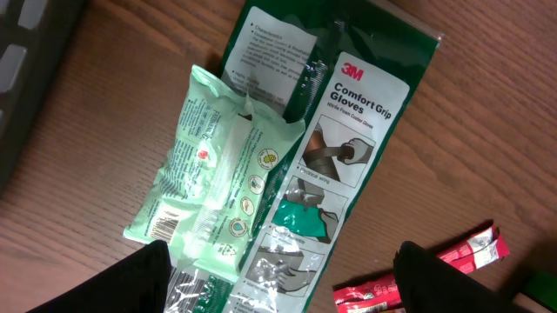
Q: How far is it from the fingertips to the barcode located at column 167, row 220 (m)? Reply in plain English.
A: About 0.117 meters from the barcode located at column 167, row 220.
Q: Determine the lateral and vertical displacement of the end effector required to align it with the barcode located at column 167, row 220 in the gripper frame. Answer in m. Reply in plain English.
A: The alignment correction needed for the barcode located at column 167, row 220 in the gripper's own frame is 0.074 meters to the left and 0.047 meters down.
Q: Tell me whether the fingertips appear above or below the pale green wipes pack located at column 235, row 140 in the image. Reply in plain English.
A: The fingertips appear below the pale green wipes pack located at column 235, row 140 in the image.
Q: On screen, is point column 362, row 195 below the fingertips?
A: No.
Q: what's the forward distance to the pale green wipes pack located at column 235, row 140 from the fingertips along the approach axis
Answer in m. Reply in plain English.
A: 0.091 meters.
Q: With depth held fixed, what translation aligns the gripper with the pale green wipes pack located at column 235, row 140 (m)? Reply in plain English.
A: 0.027 meters to the left and 0.004 meters up, roughly.
